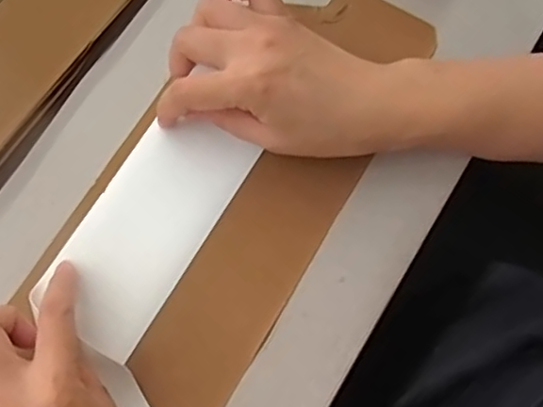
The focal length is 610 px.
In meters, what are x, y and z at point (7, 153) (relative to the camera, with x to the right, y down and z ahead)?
(-0.165, -0.031, 0.363)

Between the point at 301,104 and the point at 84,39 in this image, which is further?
the point at 84,39

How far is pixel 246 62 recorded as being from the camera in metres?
0.322

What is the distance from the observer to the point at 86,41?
0.383m

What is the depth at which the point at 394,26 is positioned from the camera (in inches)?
15.90

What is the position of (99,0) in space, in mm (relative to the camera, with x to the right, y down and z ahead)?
(-115, -135, 386)

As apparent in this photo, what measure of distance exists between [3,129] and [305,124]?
0.187 meters

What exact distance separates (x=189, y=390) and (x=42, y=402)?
87 millimetres

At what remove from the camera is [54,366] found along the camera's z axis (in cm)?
29.8

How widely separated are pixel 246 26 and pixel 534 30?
0.663ft

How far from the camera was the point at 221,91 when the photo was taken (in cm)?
32.6

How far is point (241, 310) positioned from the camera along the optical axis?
0.362m

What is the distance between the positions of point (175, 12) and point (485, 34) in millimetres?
206

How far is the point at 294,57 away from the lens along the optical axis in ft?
1.082

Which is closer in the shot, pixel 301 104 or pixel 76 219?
pixel 301 104

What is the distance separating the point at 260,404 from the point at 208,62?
7.62 inches

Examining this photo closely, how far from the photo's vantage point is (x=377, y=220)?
38.2 cm

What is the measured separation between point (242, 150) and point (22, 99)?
0.143 m

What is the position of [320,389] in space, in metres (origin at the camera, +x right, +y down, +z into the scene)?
(0.025, 0.102, 0.357)

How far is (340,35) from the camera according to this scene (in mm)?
401
